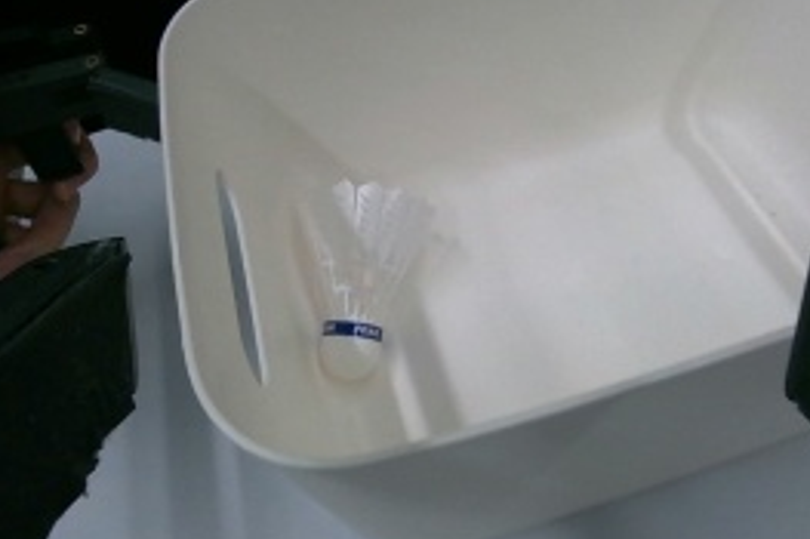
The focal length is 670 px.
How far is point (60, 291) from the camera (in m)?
0.073
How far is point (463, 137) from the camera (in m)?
0.329
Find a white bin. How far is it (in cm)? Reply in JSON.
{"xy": [577, 53], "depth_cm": 31.4}
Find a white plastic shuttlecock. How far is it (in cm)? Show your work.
Pixel: (368, 226)
Edges: (321, 341), (381, 186)
Apparent span = sqrt((381 - 321)^2 + (341 - 186)^2) = 166 px
Real span ≈ 7.6 cm
Distance = focal length * real span / apparent span = 670 * 7.6 / 166 = 30.7 cm
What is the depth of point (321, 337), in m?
0.282
